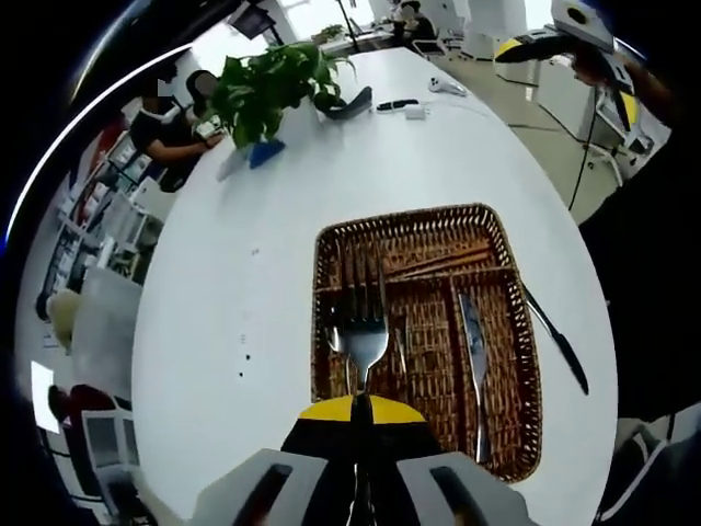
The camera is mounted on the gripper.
How far into the scene is the spot at (341,421), counting from the camera?
Its depth is about 0.08 m.

is the brown wicker tray at pixel (329,248) further away than 0.4 m from cam
Return a boolean.
False

the spot at (346,101) vs the silver fork at pixel (364,330), which is further away
The spot at (346,101) is further away.

Range to the spot at (287,247)?
0.39 m.

Could you check which is nearer to the camera, the spot at (458,215) or the spot at (510,254)?
Looks like the spot at (510,254).

What's the distance to the silver knife at pixel (474,349) from the camera position?
It's 0.25 m away.

Which has more distance from the camera: the spot at (360,191) or the black-handled knife at pixel (556,338)?
The spot at (360,191) is deeper.

Is the spot at (424,185) out past 0.2 m from the camera? Return a boolean.
True

